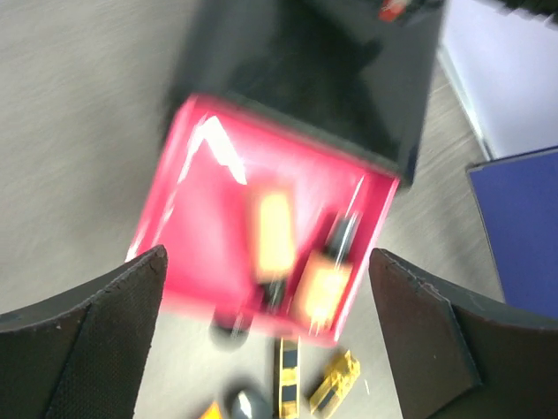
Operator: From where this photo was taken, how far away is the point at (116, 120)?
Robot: 35.7 cm
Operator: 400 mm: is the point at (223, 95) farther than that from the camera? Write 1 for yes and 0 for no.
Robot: 0
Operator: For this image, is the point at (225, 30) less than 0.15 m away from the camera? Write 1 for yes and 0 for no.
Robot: 0
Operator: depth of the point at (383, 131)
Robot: 24.8 cm
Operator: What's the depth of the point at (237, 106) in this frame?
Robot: 21.5 cm
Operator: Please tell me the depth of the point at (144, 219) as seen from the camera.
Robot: 21.9 cm
